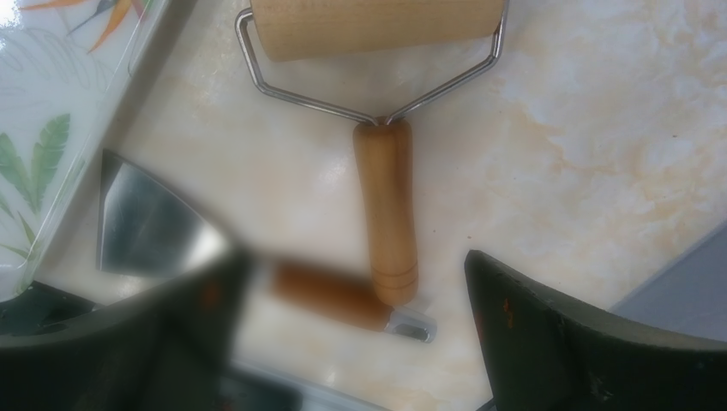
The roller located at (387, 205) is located 5.3 centimeters from the end effector's fingertips.
